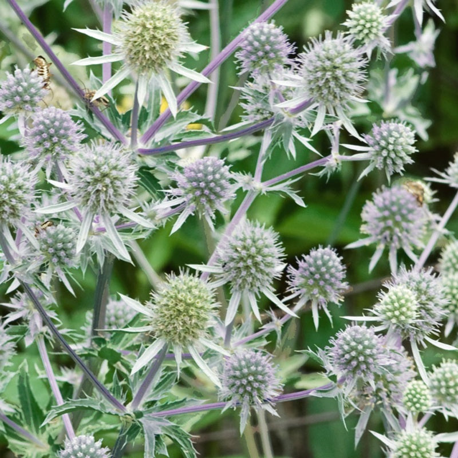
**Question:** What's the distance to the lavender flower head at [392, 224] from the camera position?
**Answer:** 32.3 centimetres

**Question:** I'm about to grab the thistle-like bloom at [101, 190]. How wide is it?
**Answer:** 2.5 centimetres

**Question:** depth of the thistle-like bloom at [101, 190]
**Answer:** 25.7 centimetres

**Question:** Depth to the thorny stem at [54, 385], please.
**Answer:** 28.0 centimetres

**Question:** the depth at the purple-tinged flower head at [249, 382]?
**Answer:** 26.4 centimetres

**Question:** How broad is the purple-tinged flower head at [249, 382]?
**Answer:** 1.4 centimetres

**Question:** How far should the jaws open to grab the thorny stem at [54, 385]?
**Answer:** 0.2 centimetres

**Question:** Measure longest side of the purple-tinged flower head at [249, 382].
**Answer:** 2.1 centimetres

